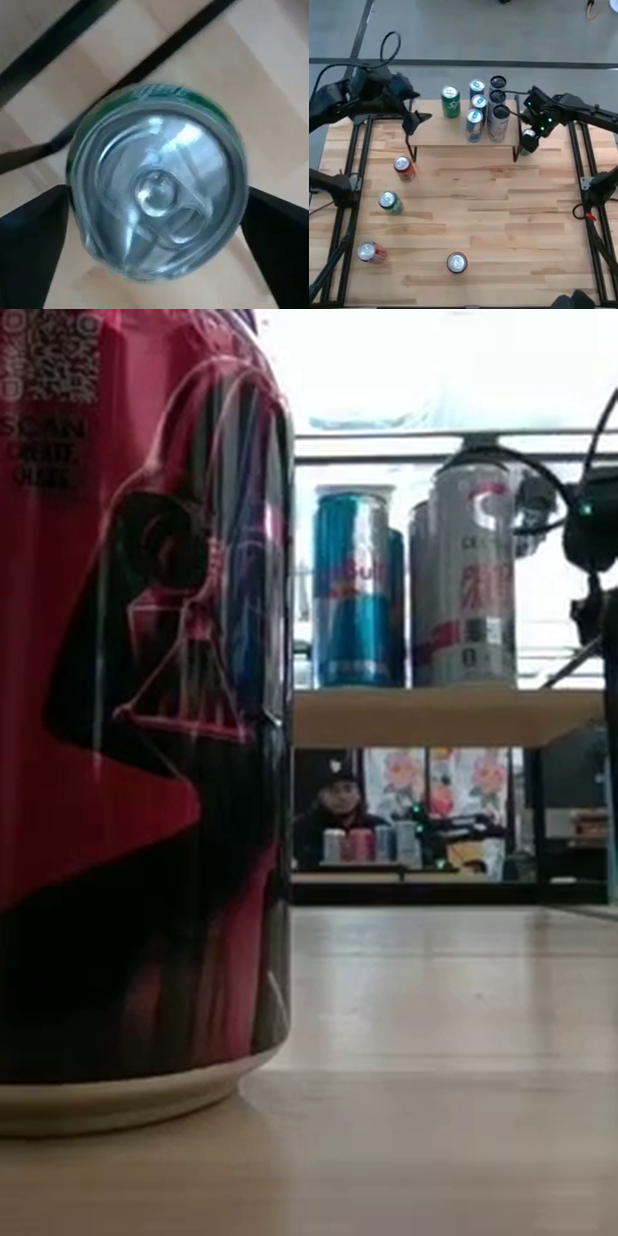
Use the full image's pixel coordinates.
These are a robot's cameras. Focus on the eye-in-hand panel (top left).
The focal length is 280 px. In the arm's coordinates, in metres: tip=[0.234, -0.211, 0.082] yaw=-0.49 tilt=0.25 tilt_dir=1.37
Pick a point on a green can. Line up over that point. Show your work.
Green can: pixel (156, 194)
Where the gripper would land: (161, 200)
Error right in the picture ≈ -0.002 m
Error up in the picture ≈ 0.007 m
Picture right, in the arm's axes = (cos(yaw), sin(yaw)) = (cos(-0.49), sin(-0.49)) = (0.882, -0.471)
Picture up, in the arm's axes = (-sin(yaw), cos(yaw)) = (0.471, 0.882)
Move = error right × picture right + error up × picture up = -0.002 × (0.882, -0.471) + 0.007 × (0.471, 0.882) = (0.002, 0.007) m
New position = tip + move = (0.234, -0.211) + (0.002, 0.007) = (0.236, -0.204) m
Length of the move = √(0.002² + 0.007²) = 0.007 m
Lined up to begin with (within 0.02 m)? 0.007 < 0.02, so yes
